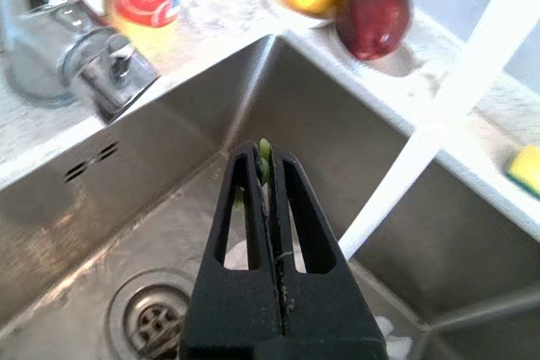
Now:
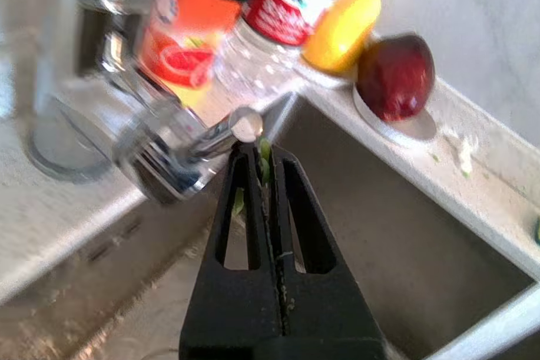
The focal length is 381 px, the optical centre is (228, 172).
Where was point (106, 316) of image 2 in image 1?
[105, 236]
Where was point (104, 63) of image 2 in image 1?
[49, 0]
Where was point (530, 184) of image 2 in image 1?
[512, 121]
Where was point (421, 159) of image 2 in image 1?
[399, 98]
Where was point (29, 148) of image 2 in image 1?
[12, 79]
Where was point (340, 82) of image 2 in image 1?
[317, 21]
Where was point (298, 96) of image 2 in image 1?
[277, 37]
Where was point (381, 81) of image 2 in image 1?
[355, 20]
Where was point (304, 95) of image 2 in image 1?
[282, 36]
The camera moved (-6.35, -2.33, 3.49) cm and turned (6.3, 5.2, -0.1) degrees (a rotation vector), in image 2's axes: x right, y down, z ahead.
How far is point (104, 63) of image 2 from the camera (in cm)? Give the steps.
Match in image 1: (49, 0)
Lens distortion: small
With the camera's turn undone = (49, 0) rotated by (-6.3, -5.2, 0.1) degrees = (14, 41)
Shift in x = 14 - 104 = -90 px
Pixels from centre = 14 - 228 = -214 px
Depth = (focal length * move right - pixels from centre * move ahead) / shift = (381 * (-6.35) - (-214) * 3.49) / (-90) = (-2419.35 - (-746.86)) / (-90) = -1672.49 / (-90) = 18.6 cm
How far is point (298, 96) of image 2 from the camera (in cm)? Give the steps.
Match in image 1: (277, 37)
Lens distortion: small
With the camera's turn undone = (277, 37) rotated by (-6.3, -5.2, 0.1) degrees = (241, 83)
Shift in x = 241 - 298 = -57 px
Pixels from centre = 241 - 228 = 13 px
Depth = (focal length * move right - pixels from centre * move ahead) / shift = (381 * (-6.35) - 13 * 3.49) / (-57) = (-2419.35 - 45.37) / (-57) = -2464.72 / (-57) = 43.2 cm
